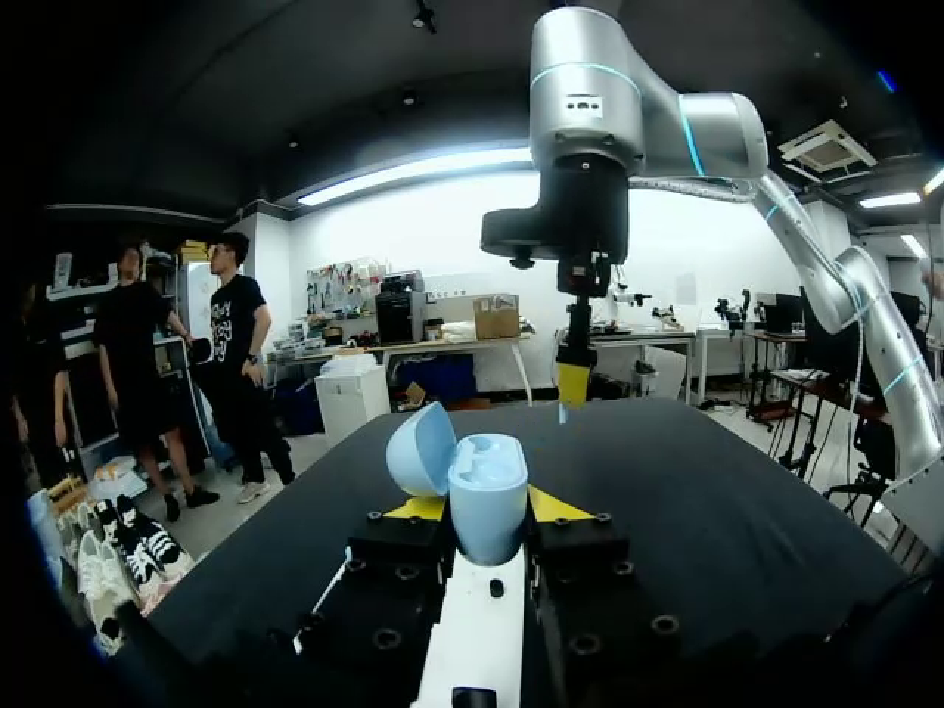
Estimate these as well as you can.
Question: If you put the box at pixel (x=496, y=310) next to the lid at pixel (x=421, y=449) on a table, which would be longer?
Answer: box

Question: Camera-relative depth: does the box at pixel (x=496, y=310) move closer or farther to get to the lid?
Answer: closer

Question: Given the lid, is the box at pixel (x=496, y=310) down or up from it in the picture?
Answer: up

